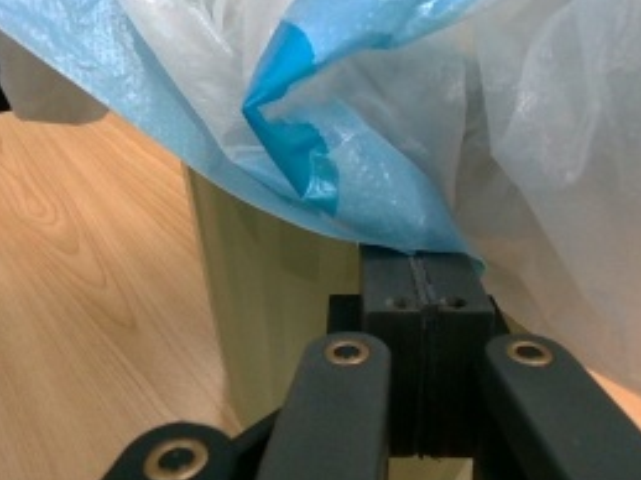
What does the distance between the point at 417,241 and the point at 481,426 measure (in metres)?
0.033

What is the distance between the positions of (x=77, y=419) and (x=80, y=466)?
0.081ft

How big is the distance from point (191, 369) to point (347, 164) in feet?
0.702

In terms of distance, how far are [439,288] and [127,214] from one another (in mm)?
334

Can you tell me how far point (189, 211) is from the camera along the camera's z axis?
0.388m

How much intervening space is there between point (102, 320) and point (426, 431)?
0.259m

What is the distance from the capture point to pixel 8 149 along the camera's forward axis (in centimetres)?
44.1

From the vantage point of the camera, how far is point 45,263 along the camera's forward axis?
13.29 inches

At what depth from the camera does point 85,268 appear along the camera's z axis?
33.6 cm

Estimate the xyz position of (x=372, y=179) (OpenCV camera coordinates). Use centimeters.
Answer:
(0.9, -1.1, 9.3)

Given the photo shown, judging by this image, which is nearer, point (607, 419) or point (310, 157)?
point (607, 419)

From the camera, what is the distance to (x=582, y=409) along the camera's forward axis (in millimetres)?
60

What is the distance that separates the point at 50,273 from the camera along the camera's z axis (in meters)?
0.331

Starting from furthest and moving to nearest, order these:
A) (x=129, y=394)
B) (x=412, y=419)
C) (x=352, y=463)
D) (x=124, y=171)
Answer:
1. (x=124, y=171)
2. (x=129, y=394)
3. (x=412, y=419)
4. (x=352, y=463)

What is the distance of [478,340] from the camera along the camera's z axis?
0.078m

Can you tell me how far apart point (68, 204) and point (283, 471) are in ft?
1.242

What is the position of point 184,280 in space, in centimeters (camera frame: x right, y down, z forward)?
(-8.1, 2.5, 33.2)

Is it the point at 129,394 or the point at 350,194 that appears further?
the point at 129,394

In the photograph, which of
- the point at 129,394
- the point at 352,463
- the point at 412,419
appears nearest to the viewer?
the point at 352,463

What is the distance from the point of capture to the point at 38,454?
0.241 m

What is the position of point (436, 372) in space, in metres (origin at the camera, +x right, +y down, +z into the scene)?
(0.018, 0.020, 0.080)

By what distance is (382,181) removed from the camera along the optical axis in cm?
9.3
